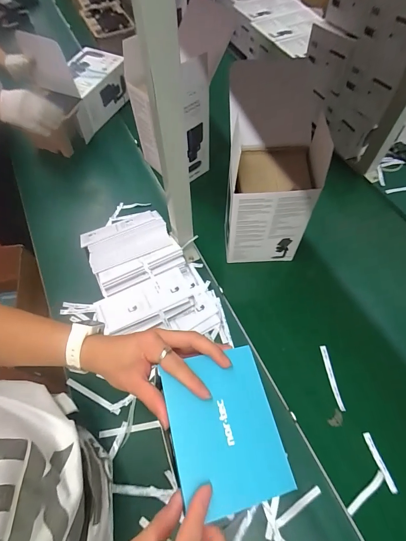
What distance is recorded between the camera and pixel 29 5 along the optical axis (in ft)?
5.29

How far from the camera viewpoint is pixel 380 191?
2.505 ft

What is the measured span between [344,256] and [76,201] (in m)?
0.78

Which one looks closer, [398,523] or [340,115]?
[398,523]

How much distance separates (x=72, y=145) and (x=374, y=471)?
1055 millimetres

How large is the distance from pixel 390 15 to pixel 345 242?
46.5 cm

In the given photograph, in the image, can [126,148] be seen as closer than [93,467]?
No

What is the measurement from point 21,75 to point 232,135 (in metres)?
0.76

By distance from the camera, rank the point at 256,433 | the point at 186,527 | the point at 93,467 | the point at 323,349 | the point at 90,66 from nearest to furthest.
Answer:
the point at 186,527 < the point at 256,433 < the point at 93,467 < the point at 323,349 < the point at 90,66

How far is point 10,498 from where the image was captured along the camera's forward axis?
0.25 metres

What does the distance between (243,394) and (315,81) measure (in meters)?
0.85

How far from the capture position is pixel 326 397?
0.55 m

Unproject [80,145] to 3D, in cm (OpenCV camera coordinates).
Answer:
(-36.8, -37.8, 90.7)

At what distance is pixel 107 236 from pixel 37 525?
0.54 metres

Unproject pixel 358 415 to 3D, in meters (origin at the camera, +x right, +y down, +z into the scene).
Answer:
(0.277, 0.259, 0.535)

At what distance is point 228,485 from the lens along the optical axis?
0.940 ft

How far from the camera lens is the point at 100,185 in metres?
0.90

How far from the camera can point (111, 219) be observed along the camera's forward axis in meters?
0.76

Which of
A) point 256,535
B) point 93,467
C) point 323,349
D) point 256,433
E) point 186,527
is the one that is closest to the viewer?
point 186,527

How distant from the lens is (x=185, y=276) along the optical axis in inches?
25.90

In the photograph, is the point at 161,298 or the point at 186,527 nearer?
the point at 186,527

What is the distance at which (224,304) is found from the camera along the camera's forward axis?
648 millimetres

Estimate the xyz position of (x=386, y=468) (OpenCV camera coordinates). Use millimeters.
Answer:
(304, 328, 499)
